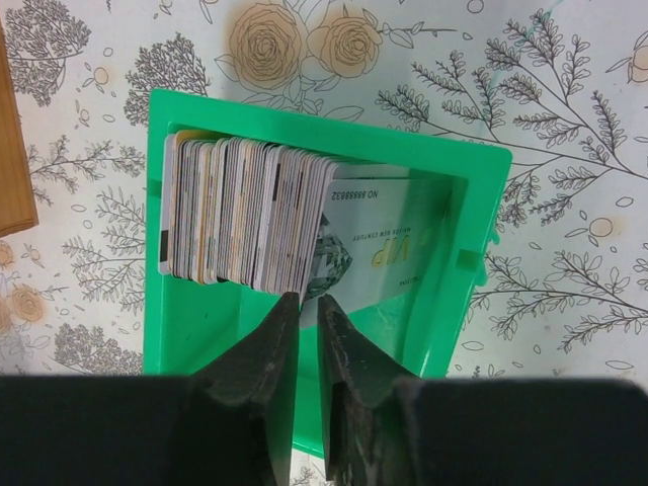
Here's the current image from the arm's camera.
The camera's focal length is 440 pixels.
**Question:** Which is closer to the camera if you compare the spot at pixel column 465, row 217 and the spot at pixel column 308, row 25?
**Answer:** The spot at pixel column 465, row 217

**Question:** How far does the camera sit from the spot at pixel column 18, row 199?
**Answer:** 26.4 centimeters

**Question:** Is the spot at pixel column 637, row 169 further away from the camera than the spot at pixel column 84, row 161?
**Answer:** No

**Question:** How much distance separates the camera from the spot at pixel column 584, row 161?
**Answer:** 19.0 centimeters

